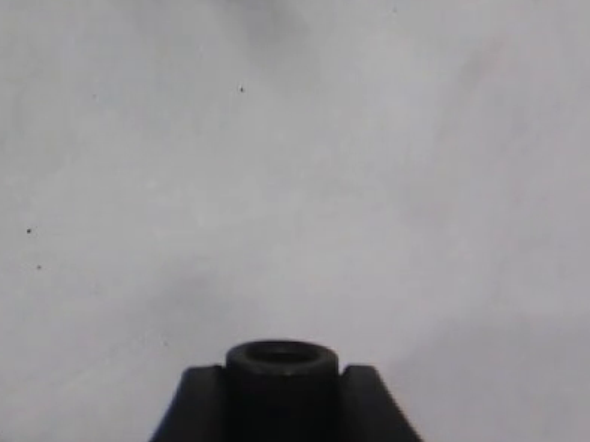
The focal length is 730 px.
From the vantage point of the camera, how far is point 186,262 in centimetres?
28.7

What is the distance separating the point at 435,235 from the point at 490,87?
6.9 centimetres

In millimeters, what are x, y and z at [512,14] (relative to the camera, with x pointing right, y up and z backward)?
(95, 90, -321)

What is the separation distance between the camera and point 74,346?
27.7 centimetres

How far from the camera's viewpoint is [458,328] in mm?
303

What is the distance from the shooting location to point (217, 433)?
3.75 inches

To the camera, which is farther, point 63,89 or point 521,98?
point 521,98

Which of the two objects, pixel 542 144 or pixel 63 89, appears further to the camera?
pixel 542 144

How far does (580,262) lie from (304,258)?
0.12 meters

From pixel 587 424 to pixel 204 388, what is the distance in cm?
24.8

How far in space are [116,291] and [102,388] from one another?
3.6 centimetres

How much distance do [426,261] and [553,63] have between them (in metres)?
0.10

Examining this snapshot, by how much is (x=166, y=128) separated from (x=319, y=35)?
0.07m

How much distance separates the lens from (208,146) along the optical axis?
0.29m

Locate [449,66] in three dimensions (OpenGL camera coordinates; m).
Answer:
(0.066, 0.066, -0.314)

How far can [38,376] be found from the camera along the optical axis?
0.27 metres

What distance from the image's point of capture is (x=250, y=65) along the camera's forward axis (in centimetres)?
29.9

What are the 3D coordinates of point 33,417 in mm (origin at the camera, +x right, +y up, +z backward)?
(-96, -72, -272)

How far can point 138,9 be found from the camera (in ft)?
0.96

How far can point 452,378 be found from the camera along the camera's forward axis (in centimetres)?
30.0

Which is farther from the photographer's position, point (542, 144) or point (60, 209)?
point (542, 144)
